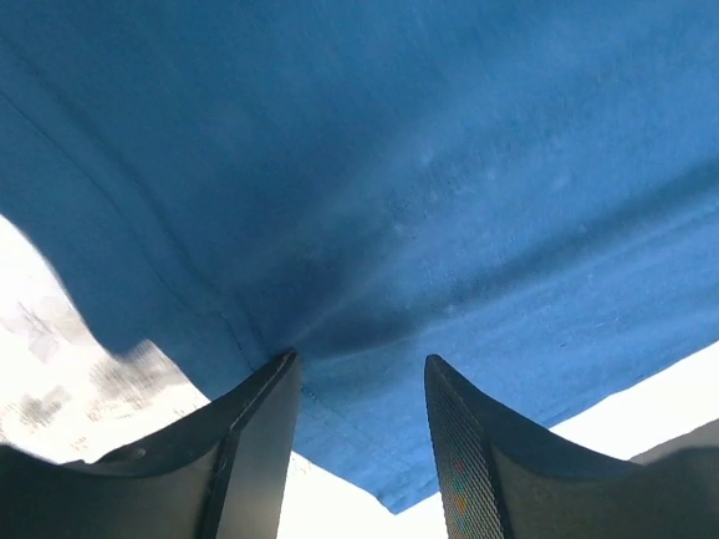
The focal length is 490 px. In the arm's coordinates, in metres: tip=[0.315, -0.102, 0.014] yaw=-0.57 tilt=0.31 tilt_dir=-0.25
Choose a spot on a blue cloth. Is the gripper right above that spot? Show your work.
Blue cloth: at (513, 187)
Going straight down, the gripper lands at: (348, 341)
Offset right in the picture ~ 0.048 m
Offset up in the picture ~ 0.046 m
Picture right, in the arm's axes = (cos(yaw), sin(yaw)) = (cos(-0.57), sin(-0.57)) = (0.842, -0.540)
Picture up, in the arm's axes = (-sin(yaw), cos(yaw)) = (0.540, 0.842)
Move = offset right * picture right + offset up * picture up = 0.048 * (0.842, -0.540) + 0.046 * (0.540, 0.842) = (0.065, 0.013) m
Goal = tip + move = (0.315, -0.102) + (0.065, 0.013) = (0.380, -0.089) m
Distance to move = sqrt(0.065**2 + 0.013**2) = 0.066 m
Lined up (within 0.02 m)? 0.066 >= 0.02, so no
